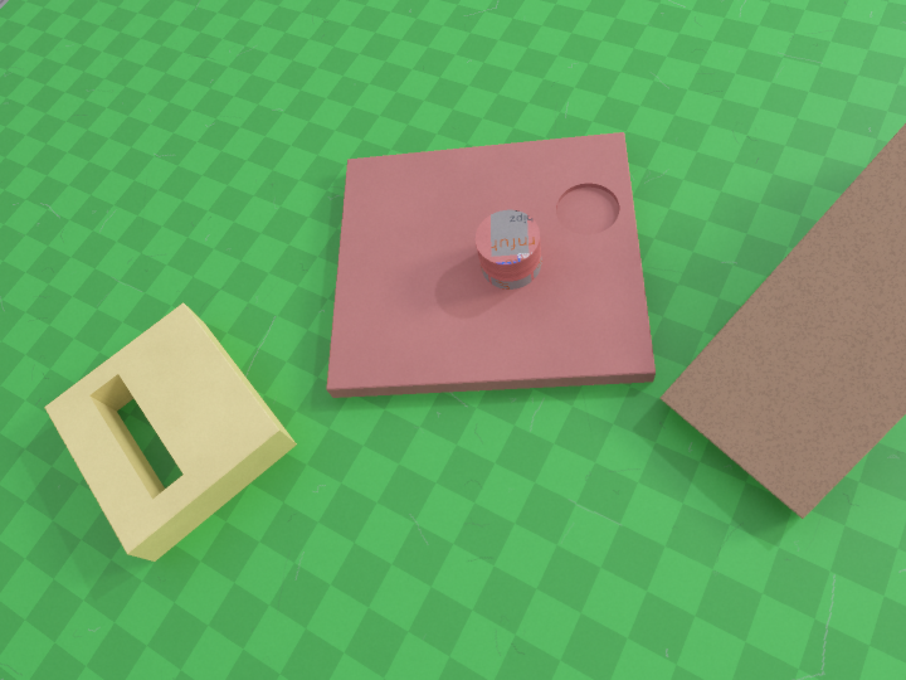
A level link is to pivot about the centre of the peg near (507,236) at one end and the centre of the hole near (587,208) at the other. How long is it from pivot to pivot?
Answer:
0.047 m
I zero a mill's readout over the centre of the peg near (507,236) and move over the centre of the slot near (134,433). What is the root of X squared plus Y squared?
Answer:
0.187 m
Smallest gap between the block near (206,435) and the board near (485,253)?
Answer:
0.026 m
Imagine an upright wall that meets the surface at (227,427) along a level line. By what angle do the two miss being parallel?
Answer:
90°
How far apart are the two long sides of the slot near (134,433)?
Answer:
0.016 m
